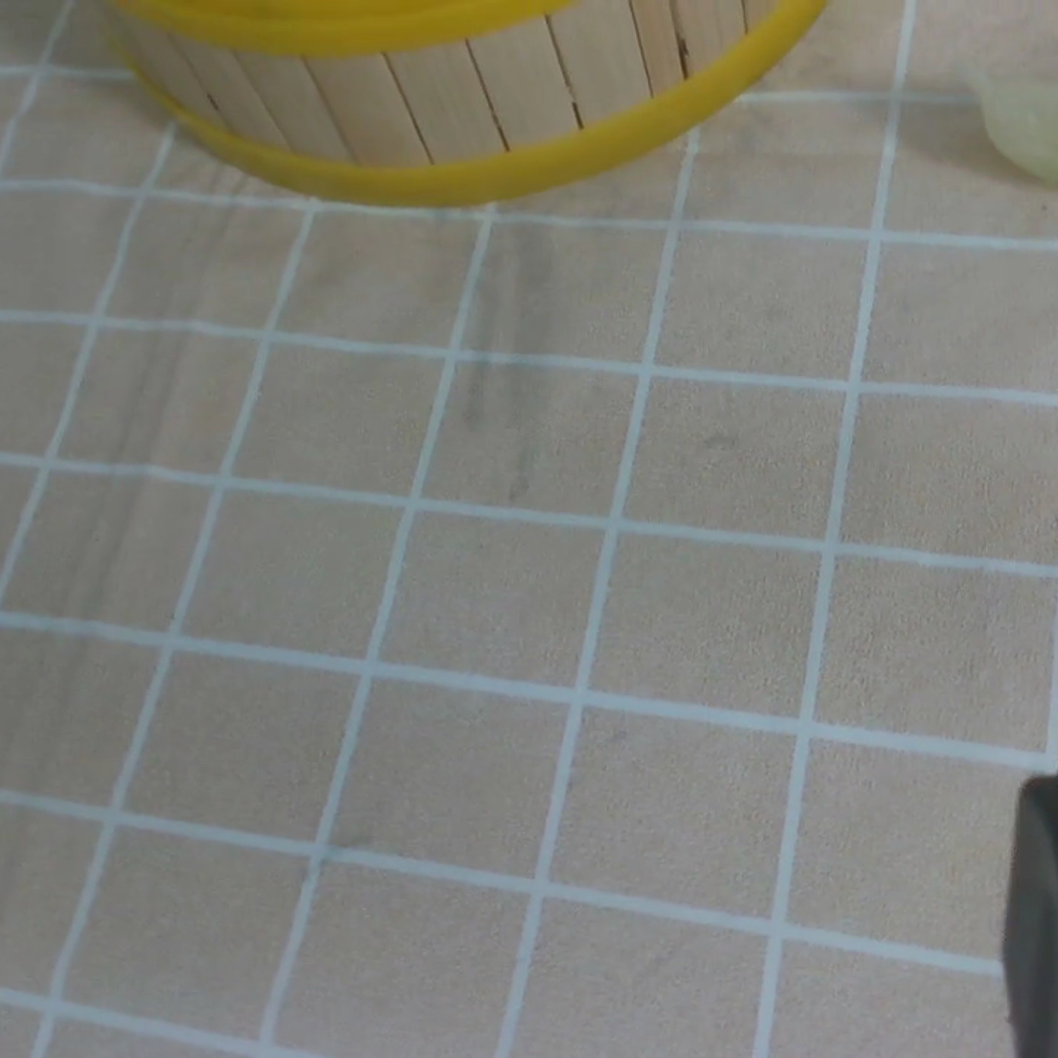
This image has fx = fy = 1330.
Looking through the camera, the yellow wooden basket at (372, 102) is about 31.4 cm away.
